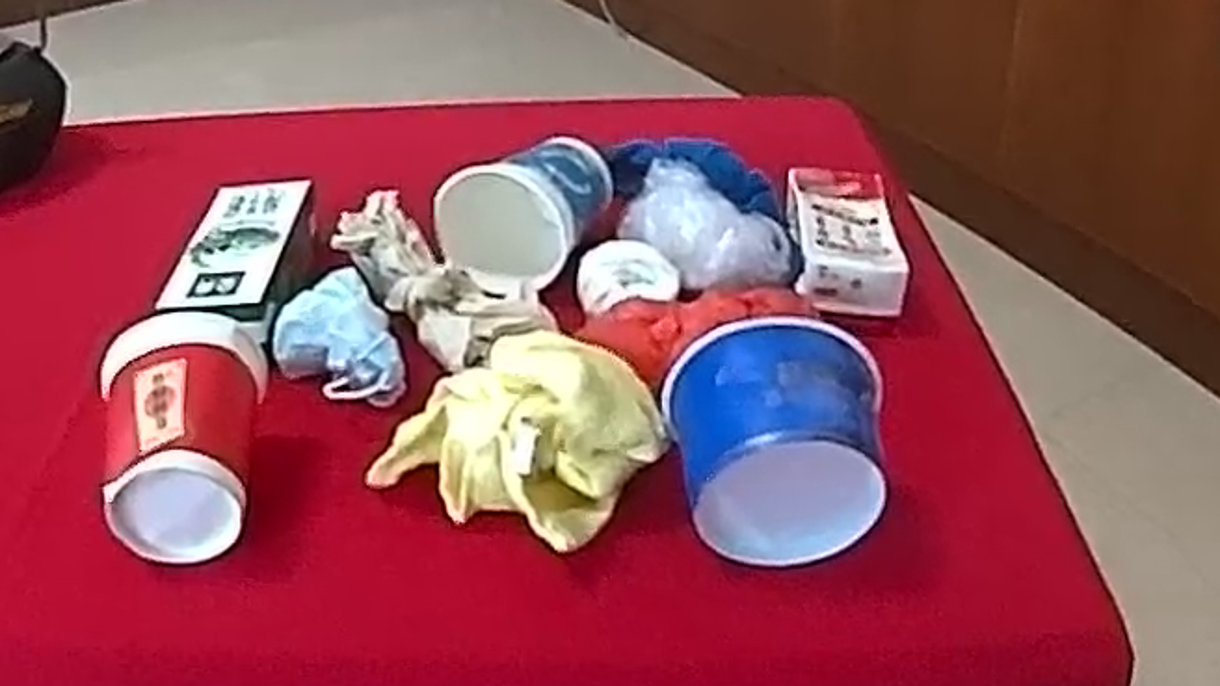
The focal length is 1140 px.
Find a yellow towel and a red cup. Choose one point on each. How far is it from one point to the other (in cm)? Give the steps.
Yellow towel: at (542, 428), depth: about 40.9 cm
Red cup: at (181, 385), depth: about 42.0 cm
Gap across the image: about 13.7 cm
Depth gap = 42.0 - 40.9 = 1.1 cm
Total distance = sqrt(gap across the image^2 + depth gap^2) = sqrt(13.7^2 + 1.1^2) = 13.7 cm
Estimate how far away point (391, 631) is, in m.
0.391
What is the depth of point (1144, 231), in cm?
126.2
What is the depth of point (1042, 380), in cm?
126.9
